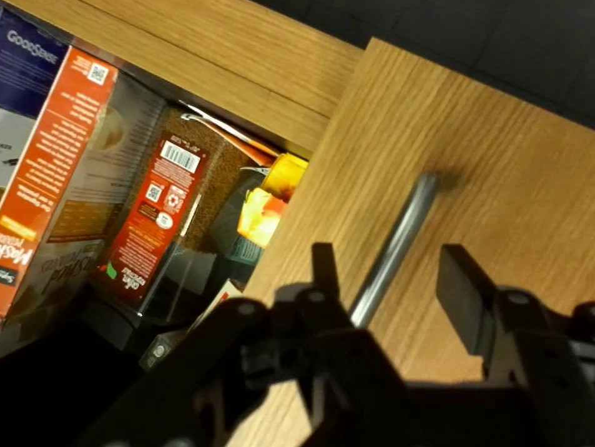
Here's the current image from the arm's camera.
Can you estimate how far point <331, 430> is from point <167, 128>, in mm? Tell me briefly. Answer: I get 359 mm.
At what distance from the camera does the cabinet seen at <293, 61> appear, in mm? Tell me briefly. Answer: The cabinet seen at <293, 61> sits about 228 mm away.
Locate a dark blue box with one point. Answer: <17, 67>
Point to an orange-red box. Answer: <43, 180>
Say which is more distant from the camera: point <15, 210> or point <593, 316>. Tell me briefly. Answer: My answer is point <15, 210>.
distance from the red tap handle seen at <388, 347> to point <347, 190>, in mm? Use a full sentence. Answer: I can't find the red tap handle in this picture.
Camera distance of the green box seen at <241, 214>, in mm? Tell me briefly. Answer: I can't spot any green box.
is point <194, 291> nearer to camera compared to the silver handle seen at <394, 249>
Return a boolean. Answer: False
